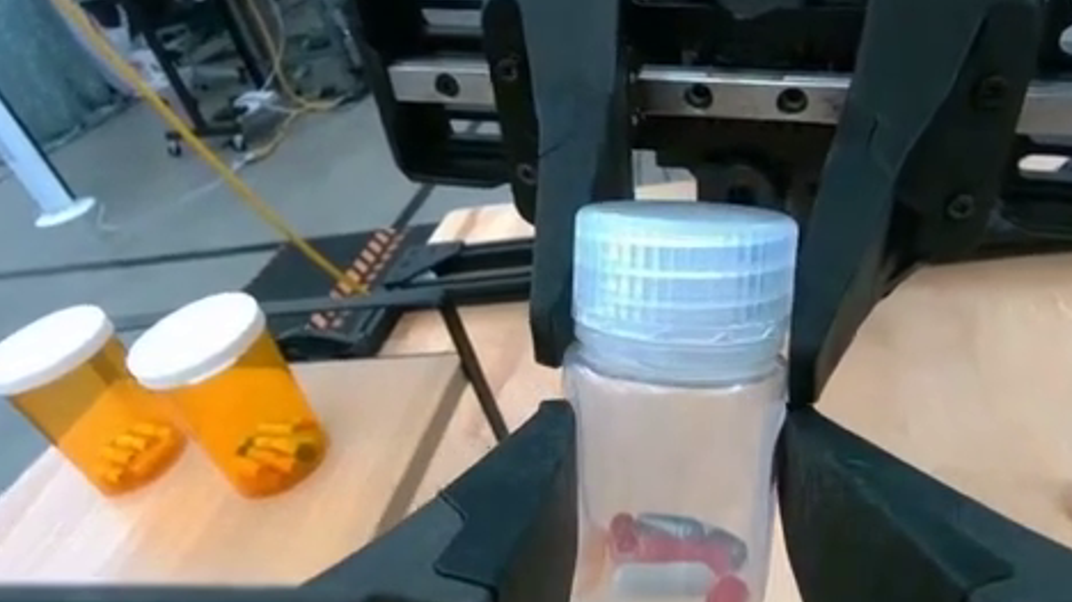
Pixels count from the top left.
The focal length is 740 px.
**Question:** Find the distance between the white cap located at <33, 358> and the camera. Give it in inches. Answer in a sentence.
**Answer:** The white cap located at <33, 358> sits 10.5 in from the camera.

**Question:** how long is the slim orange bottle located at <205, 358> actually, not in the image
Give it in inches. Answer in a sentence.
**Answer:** From one end to the other, the slim orange bottle located at <205, 358> is roughly 2.9 in.

